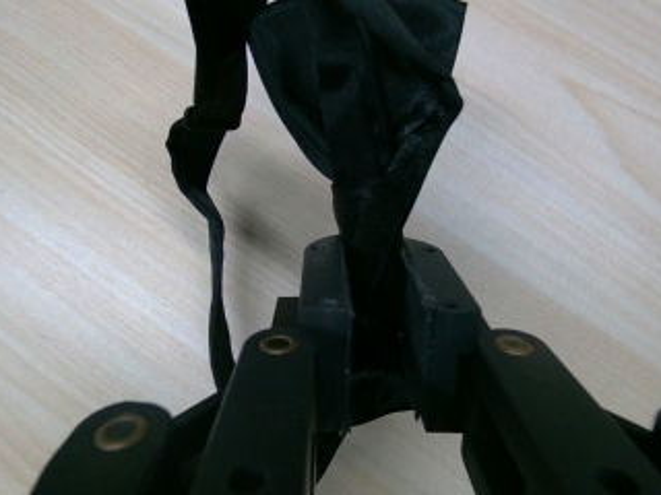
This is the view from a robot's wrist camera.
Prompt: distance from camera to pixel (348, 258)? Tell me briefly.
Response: Approximately 9.2 cm.

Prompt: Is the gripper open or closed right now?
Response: Mostly closed, pinching the fabric

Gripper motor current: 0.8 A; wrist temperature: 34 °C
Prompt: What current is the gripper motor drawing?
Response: 0.8 A

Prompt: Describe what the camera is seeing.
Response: A black gripper is pinching a piece of shiny black fabric between its two jaws. A narrow strip of the same dark material hangs off to the left. Behind them is a pale surface with a wood-grain pattern.

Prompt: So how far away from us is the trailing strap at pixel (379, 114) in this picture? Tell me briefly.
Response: Approximately 7.9 cm.

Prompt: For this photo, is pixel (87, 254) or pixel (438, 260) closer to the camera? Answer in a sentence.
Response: Pixel (438, 260) is in front.

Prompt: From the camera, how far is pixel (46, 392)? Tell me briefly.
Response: Close to 15.0 cm.

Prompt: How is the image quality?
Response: Slightly soft and grainy, with dark areas lacking detail

